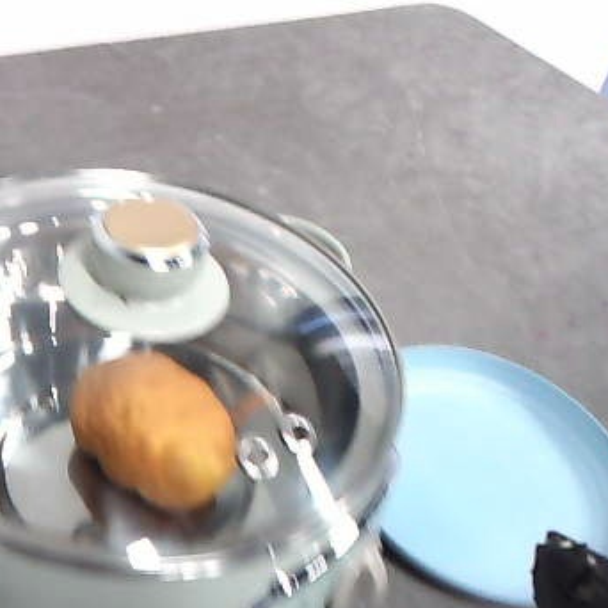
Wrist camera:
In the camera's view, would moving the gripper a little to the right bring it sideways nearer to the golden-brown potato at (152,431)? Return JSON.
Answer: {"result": "no"}
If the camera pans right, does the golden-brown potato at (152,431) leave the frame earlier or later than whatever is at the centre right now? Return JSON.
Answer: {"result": "earlier"}
